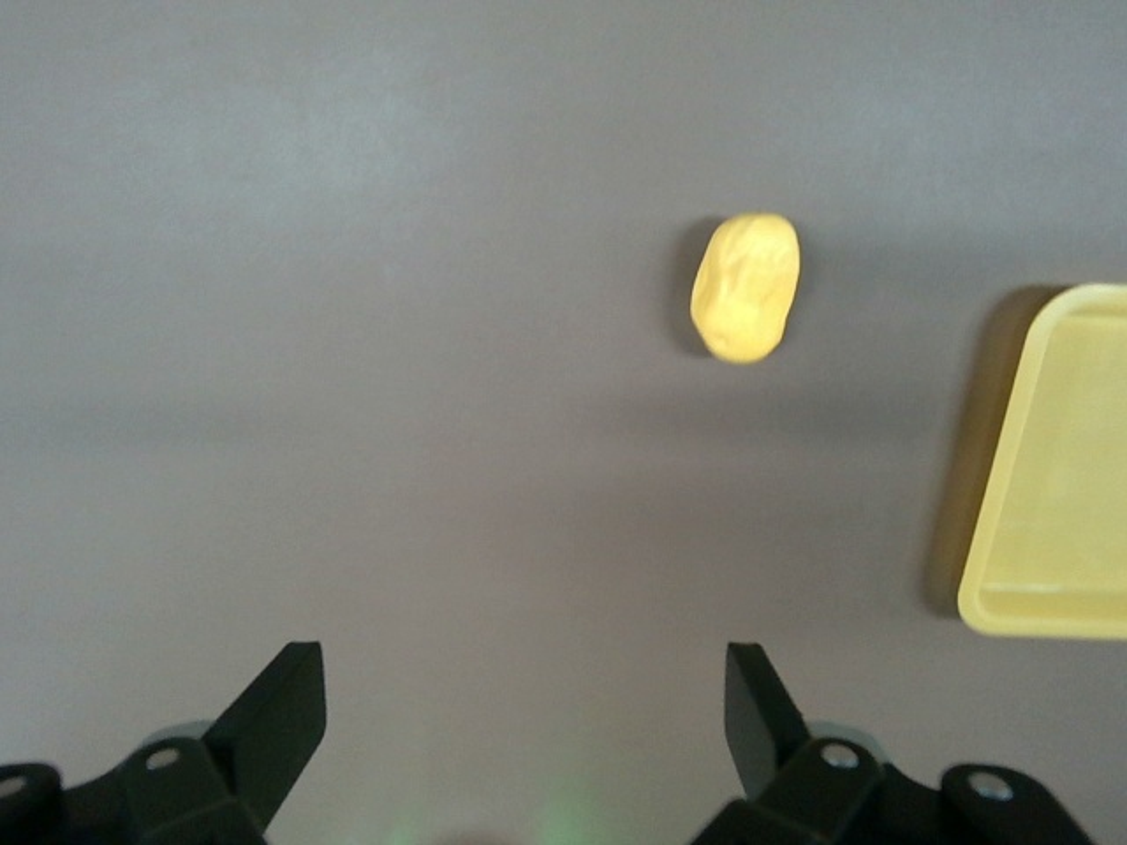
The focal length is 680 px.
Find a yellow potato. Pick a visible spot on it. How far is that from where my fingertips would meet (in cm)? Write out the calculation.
Where the fingertips would meet: at (525, 687), depth ≈ 16.4 cm
Yellow potato: at (745, 286), depth ≈ 40.7 cm
Forward = object depth - fingertip depth = 40.7 - 16.4 = 24.3 cm
Right of the fingertips ≈ 11.6 cm
Down from the fingertips ≈ -14.8 cm
Straight-line distance = sqrt(forward^2 + right^2 + down^2) = sqrt(24.3^2 + 11.6^2 + (-14.8)^2) = 30.7 cm
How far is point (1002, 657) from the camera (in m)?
0.54
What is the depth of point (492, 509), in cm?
50.6
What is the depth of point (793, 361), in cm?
46.9
